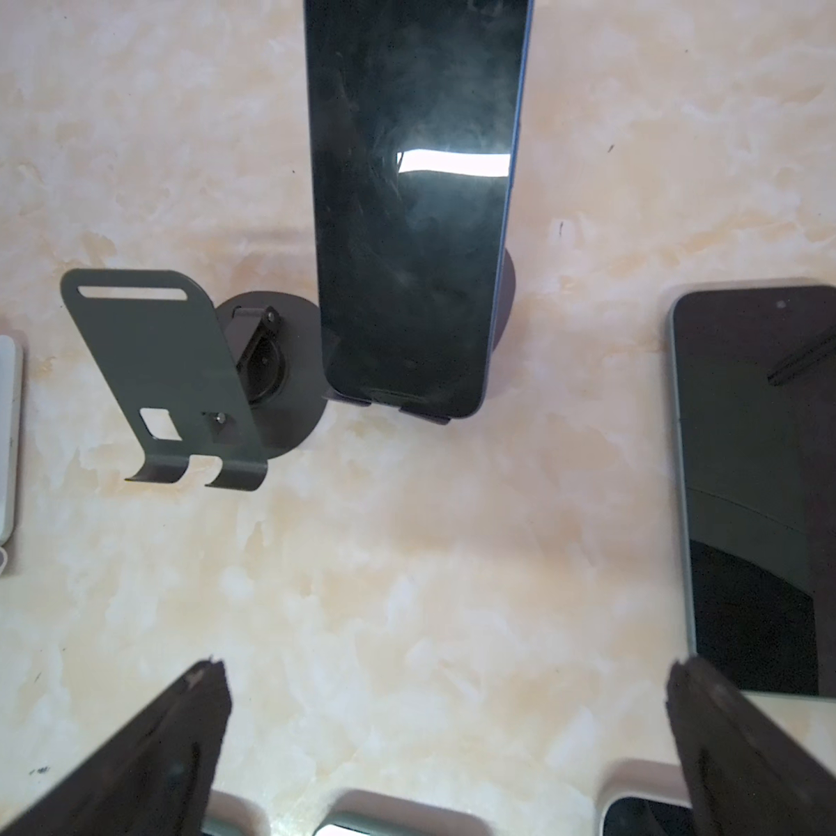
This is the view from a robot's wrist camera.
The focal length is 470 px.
Relative to the gripper in the camera image, which side does the phone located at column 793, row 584 occupy, right or left?

right

Turned upside down, would this picture show the phone on the gripper's left?

yes

